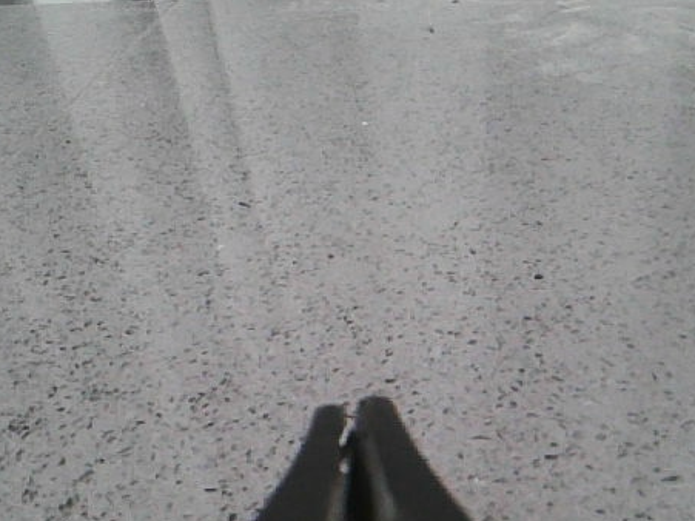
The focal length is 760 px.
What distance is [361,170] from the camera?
1.131 ft

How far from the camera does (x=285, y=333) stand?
24.6 cm

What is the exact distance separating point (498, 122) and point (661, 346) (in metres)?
0.181

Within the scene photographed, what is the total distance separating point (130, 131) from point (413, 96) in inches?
6.07

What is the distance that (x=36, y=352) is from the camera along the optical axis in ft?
0.802

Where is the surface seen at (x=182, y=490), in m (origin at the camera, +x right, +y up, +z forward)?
(-0.042, -0.058, 0.194)

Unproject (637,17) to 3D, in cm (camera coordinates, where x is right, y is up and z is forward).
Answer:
(20.1, 16.8, 52.7)

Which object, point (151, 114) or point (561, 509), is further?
point (151, 114)

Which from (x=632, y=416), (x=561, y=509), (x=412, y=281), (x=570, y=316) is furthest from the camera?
(x=412, y=281)

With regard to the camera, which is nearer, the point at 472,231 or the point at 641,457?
the point at 641,457

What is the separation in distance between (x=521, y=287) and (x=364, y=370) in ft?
0.222

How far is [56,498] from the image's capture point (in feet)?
0.637

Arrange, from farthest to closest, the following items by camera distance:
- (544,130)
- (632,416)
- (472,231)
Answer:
(544,130)
(472,231)
(632,416)

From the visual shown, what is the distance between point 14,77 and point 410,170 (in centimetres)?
28.5

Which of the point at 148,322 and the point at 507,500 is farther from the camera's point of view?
the point at 148,322

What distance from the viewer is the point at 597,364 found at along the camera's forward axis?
22.6 centimetres

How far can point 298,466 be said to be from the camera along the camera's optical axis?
0.092 m

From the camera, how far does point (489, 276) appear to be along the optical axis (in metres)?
0.267

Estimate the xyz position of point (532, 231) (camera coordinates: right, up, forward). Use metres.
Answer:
(0.071, 0.011, 0.291)

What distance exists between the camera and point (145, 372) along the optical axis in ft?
0.764

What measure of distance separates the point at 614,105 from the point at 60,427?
31.0 centimetres

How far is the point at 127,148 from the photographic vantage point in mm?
378
